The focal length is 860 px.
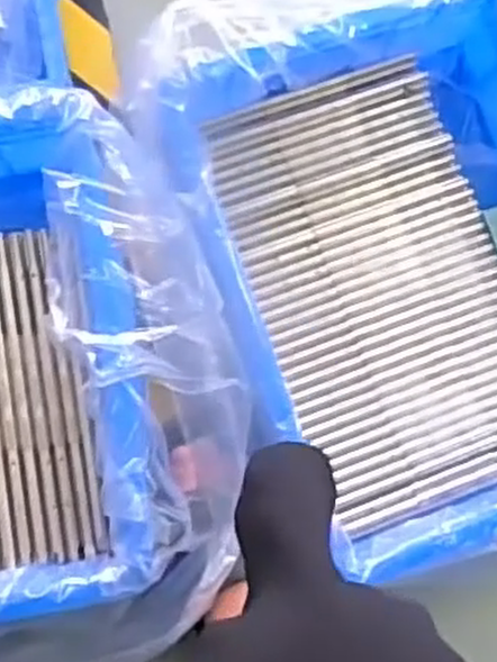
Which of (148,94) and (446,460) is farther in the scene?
(446,460)

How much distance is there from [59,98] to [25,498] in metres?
0.254

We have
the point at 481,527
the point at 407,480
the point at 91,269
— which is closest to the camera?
the point at 91,269

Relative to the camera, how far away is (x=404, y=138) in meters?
0.729

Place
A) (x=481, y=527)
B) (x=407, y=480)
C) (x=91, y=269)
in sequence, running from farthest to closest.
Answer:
(x=407, y=480) → (x=481, y=527) → (x=91, y=269)

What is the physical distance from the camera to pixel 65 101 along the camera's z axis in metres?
0.529

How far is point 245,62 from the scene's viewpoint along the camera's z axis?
2.107 feet

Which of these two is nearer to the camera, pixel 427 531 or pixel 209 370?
pixel 209 370

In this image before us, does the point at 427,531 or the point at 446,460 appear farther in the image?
the point at 446,460

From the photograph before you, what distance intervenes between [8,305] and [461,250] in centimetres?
37.1

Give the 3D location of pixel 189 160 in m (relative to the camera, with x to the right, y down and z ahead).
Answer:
(-0.044, -0.128, 0.639)

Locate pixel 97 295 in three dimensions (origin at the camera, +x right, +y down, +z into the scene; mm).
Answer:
(-92, -22, 522)

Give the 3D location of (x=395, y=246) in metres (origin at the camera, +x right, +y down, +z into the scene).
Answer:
(0.123, -0.071, 0.714)

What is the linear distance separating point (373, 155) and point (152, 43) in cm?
21.2

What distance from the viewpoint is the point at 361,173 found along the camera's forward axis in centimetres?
72.2

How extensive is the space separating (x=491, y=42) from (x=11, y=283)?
449 millimetres

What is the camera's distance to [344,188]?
719 mm

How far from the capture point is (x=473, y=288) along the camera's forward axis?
72.7 centimetres

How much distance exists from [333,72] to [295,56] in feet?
0.199

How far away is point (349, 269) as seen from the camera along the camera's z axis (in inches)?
27.55

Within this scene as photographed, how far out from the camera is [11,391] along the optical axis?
1.844 feet

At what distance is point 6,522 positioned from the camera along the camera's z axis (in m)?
0.554

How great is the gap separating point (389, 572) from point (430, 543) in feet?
0.119
